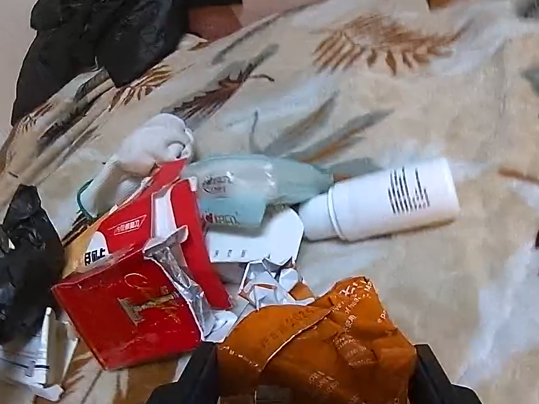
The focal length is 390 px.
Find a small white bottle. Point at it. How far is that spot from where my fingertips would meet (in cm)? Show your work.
Where the fingertips would meet: at (315, 357), depth ≈ 12.9 cm
Small white bottle: at (417, 195), depth ≈ 16.6 cm
Ahead = object depth - fingertip depth = 16.6 - 12.9 = 3.7 cm
Right of the fingertips ≈ 4.6 cm
Down from the fingertips ≈ -6.1 cm
Total distance = √(ahead² + right² + down²) = √(3.7² + 4.6² + (-6.1)²) = 8.5 cm
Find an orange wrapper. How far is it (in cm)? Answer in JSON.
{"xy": [334, 359], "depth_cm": 10.8}
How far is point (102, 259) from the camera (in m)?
0.180
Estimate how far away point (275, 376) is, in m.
0.107
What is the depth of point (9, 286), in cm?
19.3
